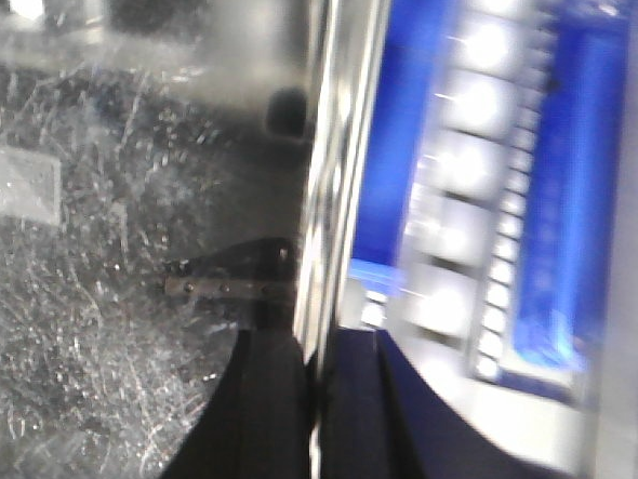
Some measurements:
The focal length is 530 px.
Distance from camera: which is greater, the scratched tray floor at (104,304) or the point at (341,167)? The point at (341,167).
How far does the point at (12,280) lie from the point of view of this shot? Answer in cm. 18.8 cm.
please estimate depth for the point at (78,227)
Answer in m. 0.176 m.
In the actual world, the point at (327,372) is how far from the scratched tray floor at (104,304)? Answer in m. 0.088 m.
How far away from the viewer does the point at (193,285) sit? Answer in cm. 17.2 cm.
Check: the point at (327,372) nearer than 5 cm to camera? No.
